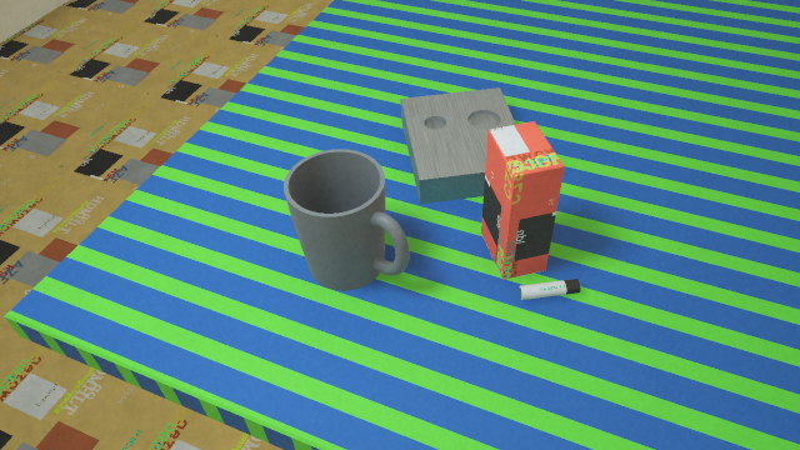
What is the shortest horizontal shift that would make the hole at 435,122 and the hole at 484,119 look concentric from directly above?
4.5 centimetres.
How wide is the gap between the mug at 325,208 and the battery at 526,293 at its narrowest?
8.5 centimetres.
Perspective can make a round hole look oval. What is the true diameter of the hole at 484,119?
2.9 centimetres.
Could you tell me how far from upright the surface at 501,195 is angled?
0 deg.
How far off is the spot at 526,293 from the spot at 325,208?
16.7 centimetres.
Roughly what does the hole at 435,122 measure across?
2.0 centimetres.
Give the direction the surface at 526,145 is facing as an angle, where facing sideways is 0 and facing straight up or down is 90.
90 deg.
